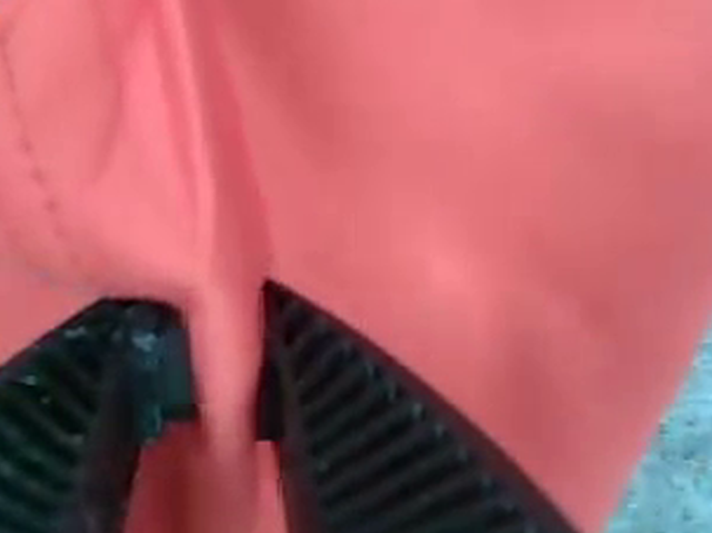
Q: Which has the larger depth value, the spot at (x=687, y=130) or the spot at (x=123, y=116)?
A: the spot at (x=687, y=130)
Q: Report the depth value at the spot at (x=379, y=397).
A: 11.2 centimetres
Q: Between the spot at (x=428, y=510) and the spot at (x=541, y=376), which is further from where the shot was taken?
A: the spot at (x=541, y=376)
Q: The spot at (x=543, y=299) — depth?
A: 17.2 centimetres
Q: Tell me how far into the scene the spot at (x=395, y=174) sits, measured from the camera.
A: 15.9 centimetres
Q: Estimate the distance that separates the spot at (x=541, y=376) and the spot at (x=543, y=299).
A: 1.4 centimetres
